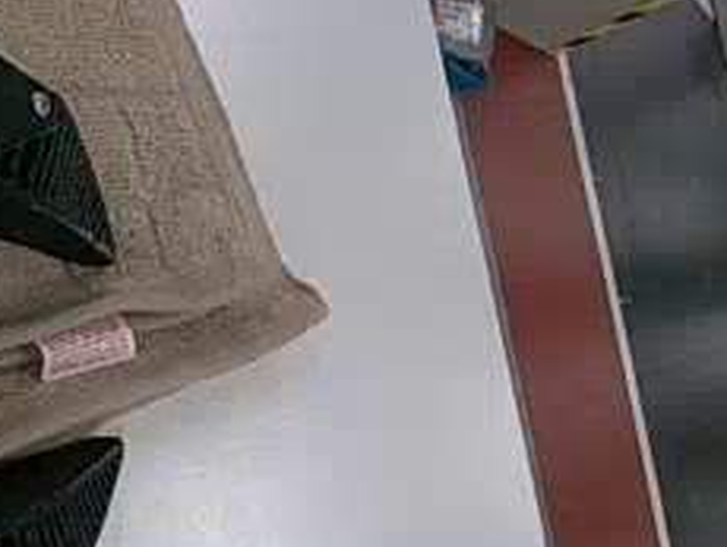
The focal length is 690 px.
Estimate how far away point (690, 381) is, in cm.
341.1
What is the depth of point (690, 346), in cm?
351.4
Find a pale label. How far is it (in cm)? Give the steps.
Location: (90, 349)
Opposite edges: (43, 360), (134, 335)
Span in pixels = sqrt((134 - 43)^2 + (360 - 335)^2) = 94 px
Real span ≈ 2.7 cm
Distance = focal length * real span / span in pixels = 690 * 2.7 / 94 = 19.8 cm
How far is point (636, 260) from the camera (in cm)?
312.1
